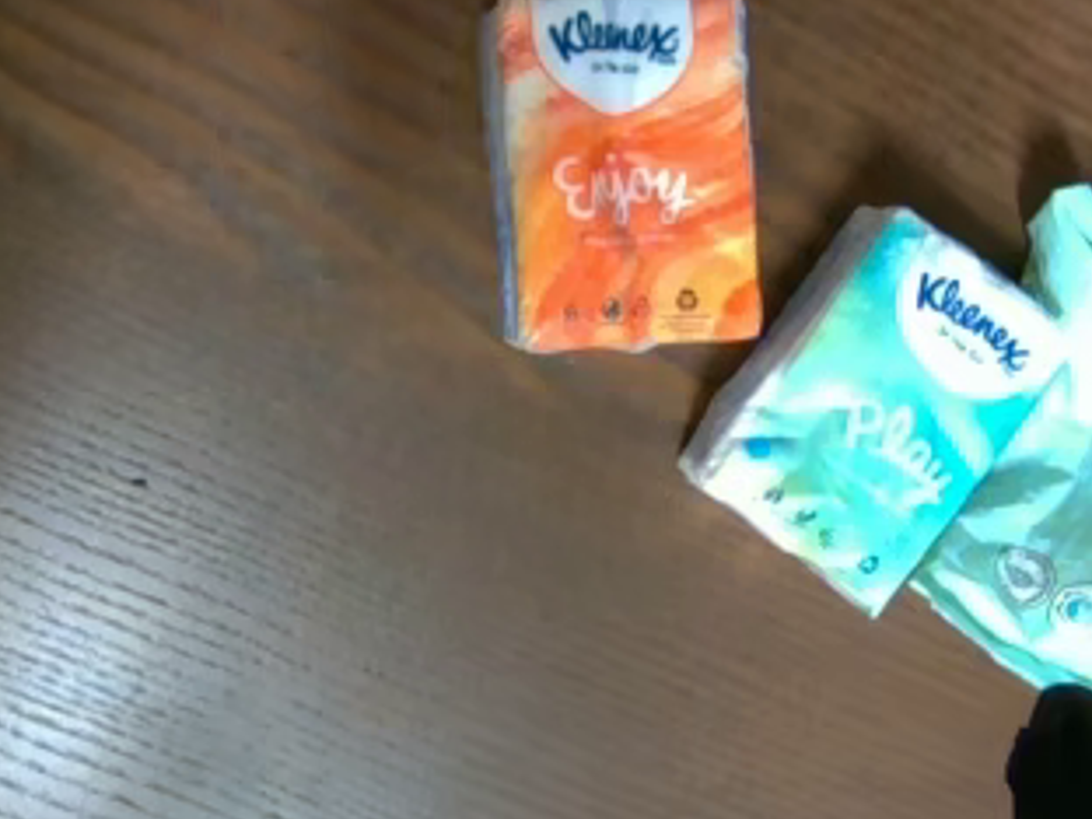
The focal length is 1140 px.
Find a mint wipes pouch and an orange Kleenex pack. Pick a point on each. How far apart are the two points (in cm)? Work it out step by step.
Mint wipes pouch: at (1069, 575), depth ≈ 24.7 cm
Orange Kleenex pack: at (617, 47), depth ≈ 22.9 cm
Offset in the image plane ≈ 15.0 cm
Depth offset = 24.7 − 22.9 = 1.8 cm
Distance = √(offset in the image plane² + depth offset²) = √(15.0² + 1.8²) = 15.1 cm
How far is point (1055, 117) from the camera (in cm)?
26.7
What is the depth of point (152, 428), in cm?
25.7
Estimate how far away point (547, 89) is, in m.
0.228
